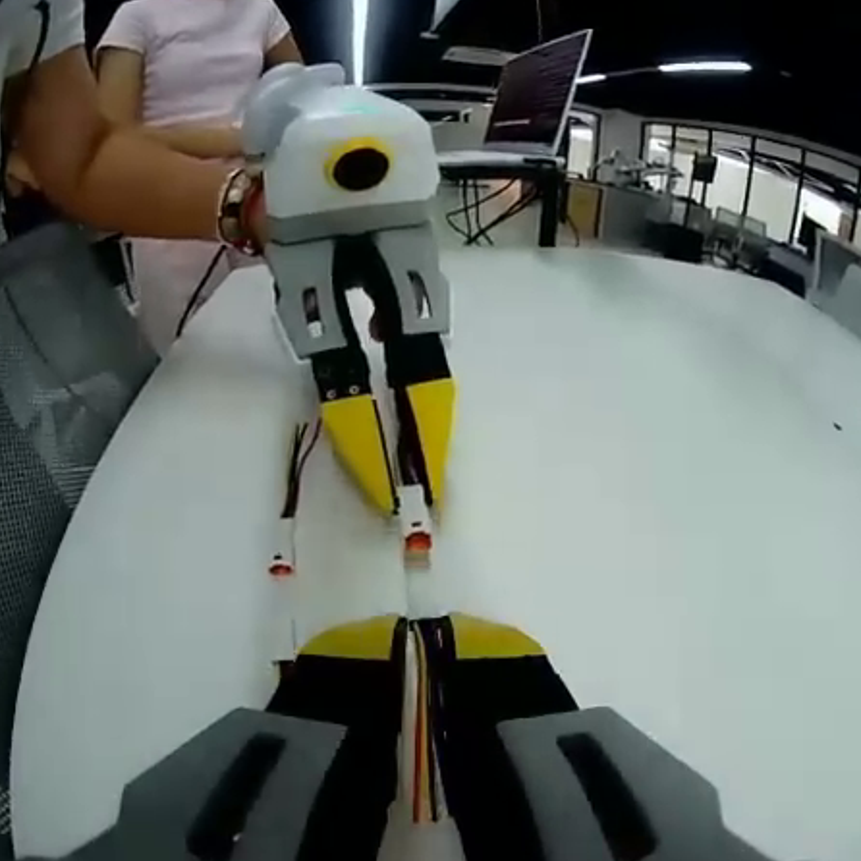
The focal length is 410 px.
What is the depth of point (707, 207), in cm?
326.6
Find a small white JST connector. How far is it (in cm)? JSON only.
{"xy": [412, 506], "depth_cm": 17.0}
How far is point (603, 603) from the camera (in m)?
0.140
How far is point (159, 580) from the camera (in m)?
0.149
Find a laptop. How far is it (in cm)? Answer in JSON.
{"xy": [527, 122], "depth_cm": 51.9}
